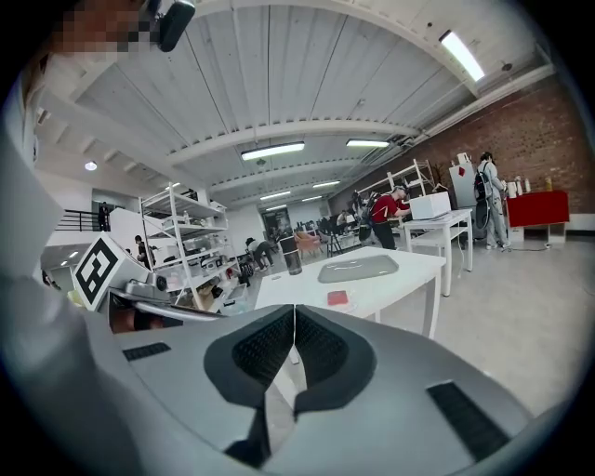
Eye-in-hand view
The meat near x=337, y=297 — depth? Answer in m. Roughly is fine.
0.41m.

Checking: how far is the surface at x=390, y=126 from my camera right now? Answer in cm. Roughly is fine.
236cm.

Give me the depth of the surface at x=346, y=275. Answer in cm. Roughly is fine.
60cm.

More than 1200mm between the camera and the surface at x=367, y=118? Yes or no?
Yes.

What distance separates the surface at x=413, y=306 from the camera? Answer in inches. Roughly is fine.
42in.

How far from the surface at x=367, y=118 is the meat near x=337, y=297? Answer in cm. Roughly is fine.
345cm.

